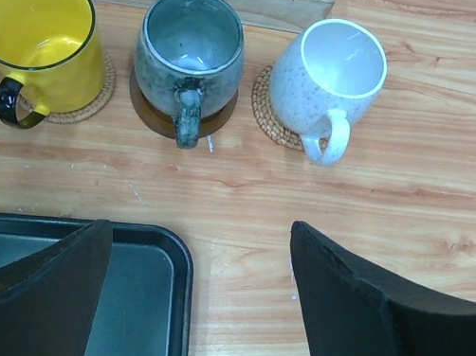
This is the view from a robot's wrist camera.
Question: Tell me if the white cup at 343,80 would slide into a 5 centimetres opening without touching the sides.
[A] No [B] Yes
Answer: [A]

Question: Given the grey cup at 190,48 and the yellow cup at 33,15, return the one closer to the camera.
[A] the grey cup [B] the yellow cup
Answer: [B]

Question: I want to know how far the black tray at 137,353 is from the camera.
[A] 30.7 centimetres [B] 18.6 centimetres
Answer: [A]

